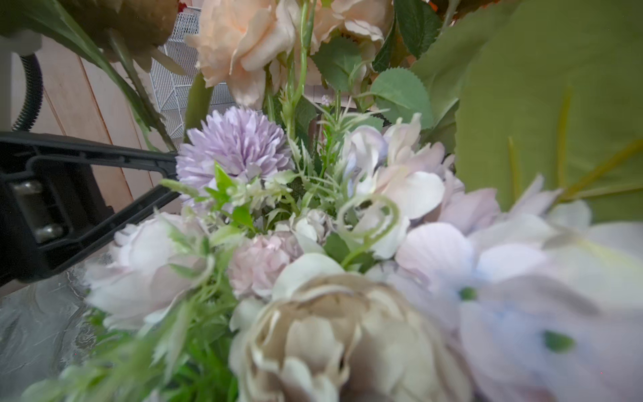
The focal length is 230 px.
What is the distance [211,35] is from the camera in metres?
0.10

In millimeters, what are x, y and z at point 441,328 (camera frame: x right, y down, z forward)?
(31, 28, 52)

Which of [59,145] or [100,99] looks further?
[100,99]

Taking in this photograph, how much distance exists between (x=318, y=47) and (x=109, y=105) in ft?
1.84

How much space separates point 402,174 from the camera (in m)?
0.08

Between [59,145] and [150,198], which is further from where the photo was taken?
[150,198]

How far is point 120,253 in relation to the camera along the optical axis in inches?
2.90

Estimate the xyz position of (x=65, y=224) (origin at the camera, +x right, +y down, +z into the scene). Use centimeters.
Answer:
(-12.4, 1.3, 11.4)

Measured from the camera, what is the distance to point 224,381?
64 mm

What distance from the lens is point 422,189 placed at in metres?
0.07

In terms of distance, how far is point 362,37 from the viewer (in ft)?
0.45

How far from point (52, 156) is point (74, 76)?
0.51 m

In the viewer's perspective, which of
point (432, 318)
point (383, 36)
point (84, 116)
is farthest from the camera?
point (84, 116)

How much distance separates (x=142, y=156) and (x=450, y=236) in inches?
5.82

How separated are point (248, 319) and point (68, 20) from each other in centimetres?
15.8

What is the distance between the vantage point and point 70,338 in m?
0.34

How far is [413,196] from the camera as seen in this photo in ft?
0.24
